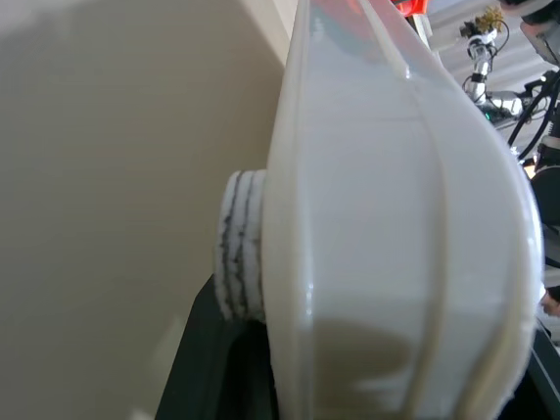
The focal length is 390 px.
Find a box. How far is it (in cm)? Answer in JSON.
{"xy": [391, 245], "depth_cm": 5.8}
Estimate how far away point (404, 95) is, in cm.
7.2
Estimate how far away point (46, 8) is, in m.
0.100
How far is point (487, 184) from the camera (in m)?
0.063
